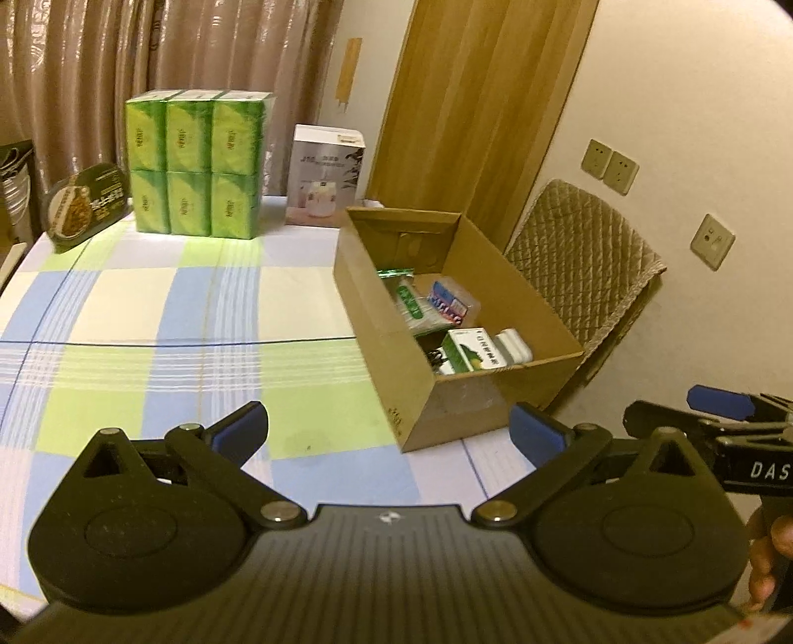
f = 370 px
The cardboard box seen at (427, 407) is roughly 23 centimeters across.
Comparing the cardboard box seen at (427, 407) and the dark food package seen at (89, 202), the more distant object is the dark food package.
